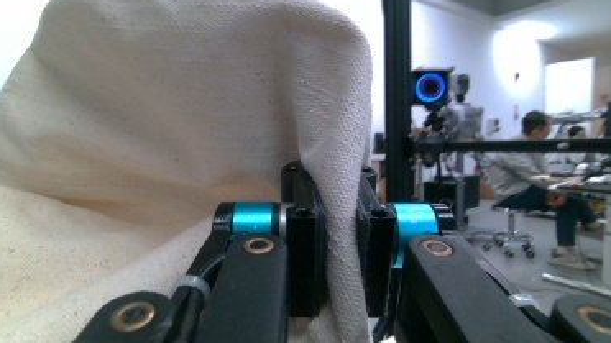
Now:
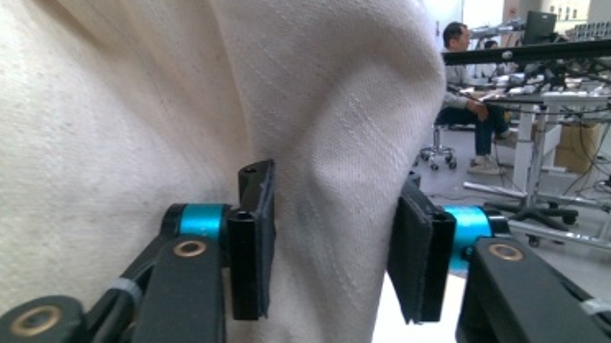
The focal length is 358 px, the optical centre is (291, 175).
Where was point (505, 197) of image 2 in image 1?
[592, 295]
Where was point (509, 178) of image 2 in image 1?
[598, 274]
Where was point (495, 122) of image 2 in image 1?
[579, 212]
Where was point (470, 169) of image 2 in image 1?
[551, 260]
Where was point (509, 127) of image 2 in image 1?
[598, 218]
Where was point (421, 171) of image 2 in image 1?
[491, 255]
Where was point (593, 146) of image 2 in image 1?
out of view
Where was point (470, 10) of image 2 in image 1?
[553, 97]
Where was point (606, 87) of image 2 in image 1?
out of view
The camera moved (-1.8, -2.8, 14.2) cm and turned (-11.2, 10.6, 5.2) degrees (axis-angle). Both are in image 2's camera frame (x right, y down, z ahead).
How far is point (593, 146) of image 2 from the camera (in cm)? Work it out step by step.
Match in image 1: out of view, so can't triangulate
Depth: about 272.6 cm
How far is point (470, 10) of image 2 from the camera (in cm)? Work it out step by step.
Match in image 1: (553, 97)
Lens distortion: small
Corrected for the turn = (553, 97) rotated by (11.2, -10.6, -5.2) degrees = (465, 12)
Parallax in x = 465 - 470 = -5 px, too small to triangulate
Depth: about 522.0 cm
